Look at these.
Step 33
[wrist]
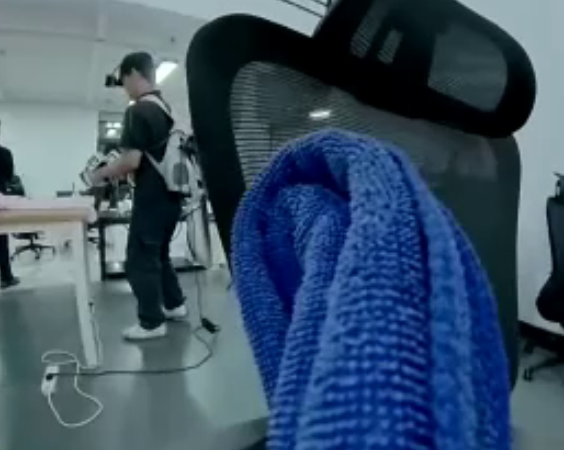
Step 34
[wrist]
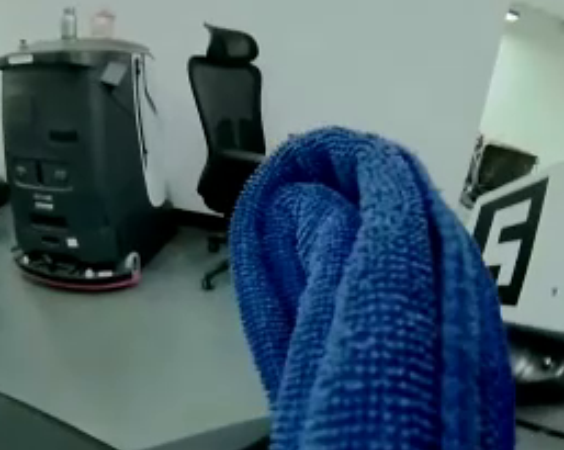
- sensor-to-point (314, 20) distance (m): 1.58
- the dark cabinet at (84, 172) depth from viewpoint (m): 1.33
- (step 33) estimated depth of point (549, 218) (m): 1.39
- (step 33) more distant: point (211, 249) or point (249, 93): point (211, 249)
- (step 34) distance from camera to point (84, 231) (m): 1.42
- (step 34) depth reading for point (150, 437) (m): 0.88
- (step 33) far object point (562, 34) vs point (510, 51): point (562, 34)
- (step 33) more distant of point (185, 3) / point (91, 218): point (185, 3)
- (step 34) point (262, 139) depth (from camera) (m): 1.80
